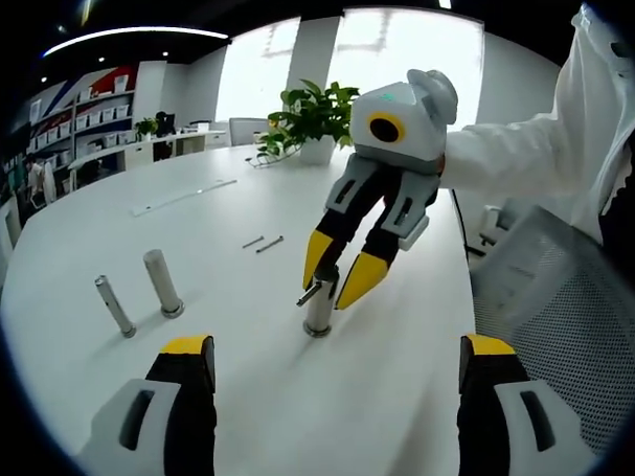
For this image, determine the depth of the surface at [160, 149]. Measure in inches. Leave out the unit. 104
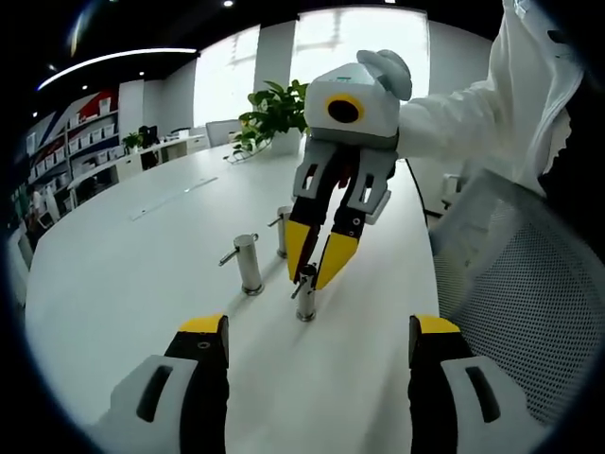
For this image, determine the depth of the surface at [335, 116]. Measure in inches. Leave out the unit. 5
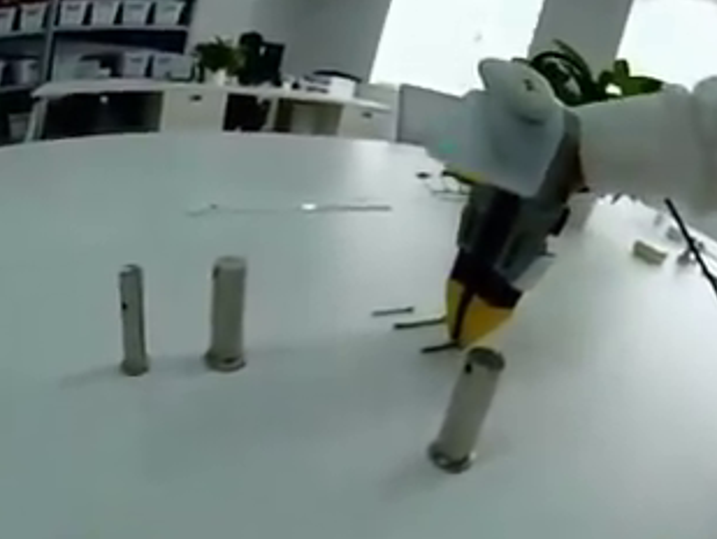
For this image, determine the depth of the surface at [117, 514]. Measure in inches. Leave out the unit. 7
